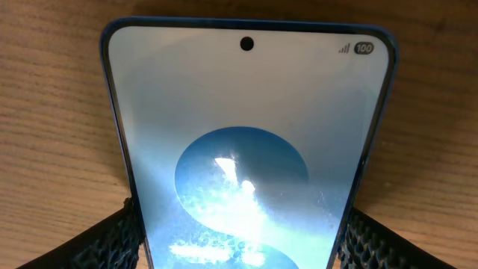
What's the left/right, up/down, in/out move that gets the jaws onto the phone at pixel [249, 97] (inches)?
0.1 in to the right; 2.0 in up; 0.2 in back.

